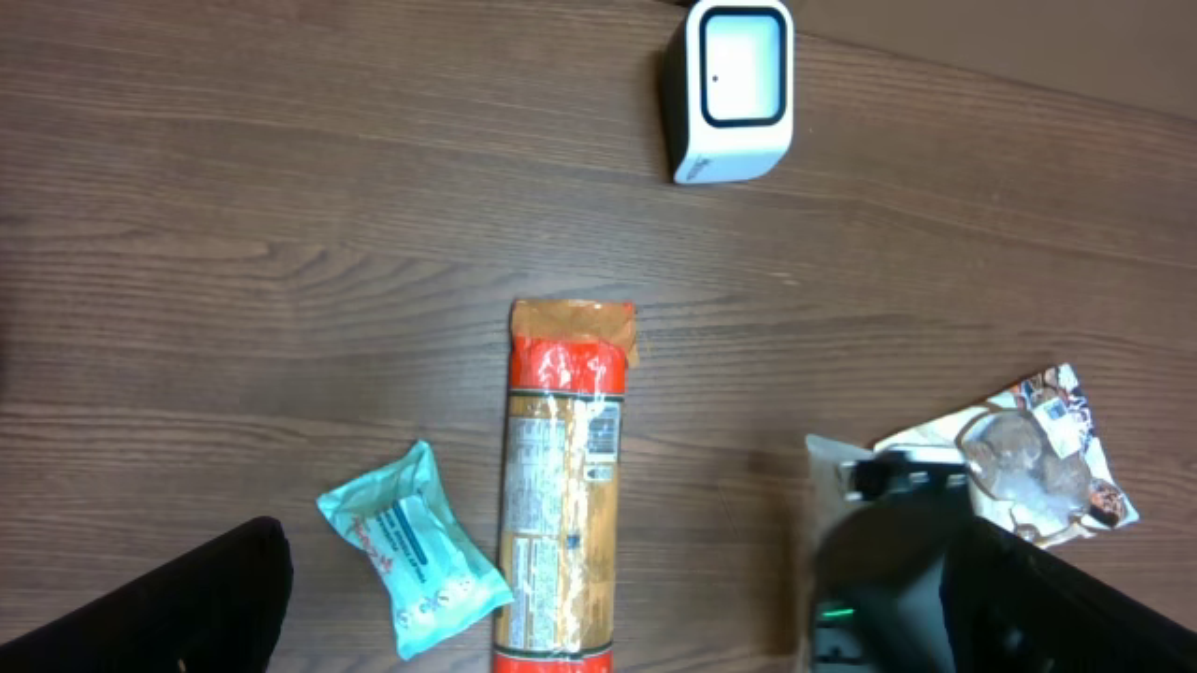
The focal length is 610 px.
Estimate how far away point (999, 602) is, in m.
0.070
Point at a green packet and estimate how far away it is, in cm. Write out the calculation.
Position in the image: (388, 513)
Endpoints: (371, 472), (459, 630)
Apparent size = sqrt((459 - 371)^2 + (630 - 472)^2) = 181 px
True size ≈ 12.6 cm
Distance from the camera = focal length * true size / apparent size = 610 * 12.6 / 181 = 42.5 cm
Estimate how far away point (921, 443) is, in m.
0.538
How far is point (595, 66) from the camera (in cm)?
51.5
